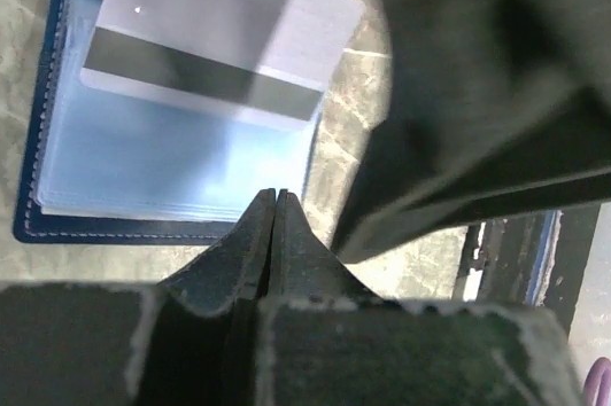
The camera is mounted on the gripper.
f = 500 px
the thin silver-grey card at column 221, row 37 lateral side ... left
